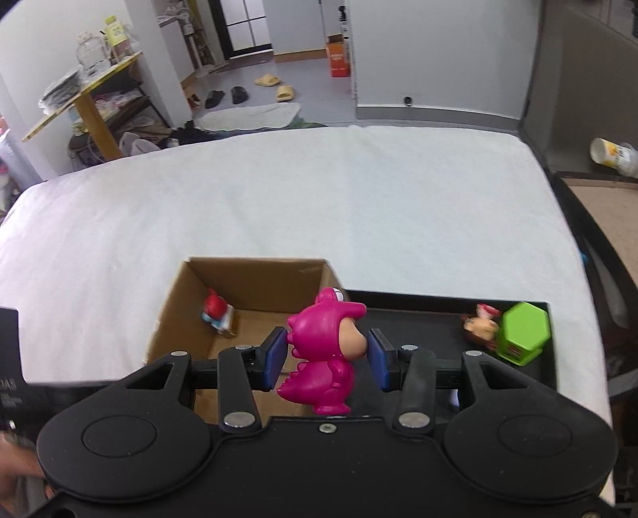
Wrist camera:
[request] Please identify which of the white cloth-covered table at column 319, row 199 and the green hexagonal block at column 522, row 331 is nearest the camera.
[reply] the green hexagonal block
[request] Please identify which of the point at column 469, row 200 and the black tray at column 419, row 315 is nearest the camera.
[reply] the black tray at column 419, row 315
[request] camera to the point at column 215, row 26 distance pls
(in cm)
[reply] approx. 214.6 cm
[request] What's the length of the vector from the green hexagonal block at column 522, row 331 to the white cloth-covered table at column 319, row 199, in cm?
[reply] approx. 32.8 cm
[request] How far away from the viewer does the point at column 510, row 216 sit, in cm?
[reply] approx. 37.3 cm
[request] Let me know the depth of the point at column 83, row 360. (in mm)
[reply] approx. 320 mm
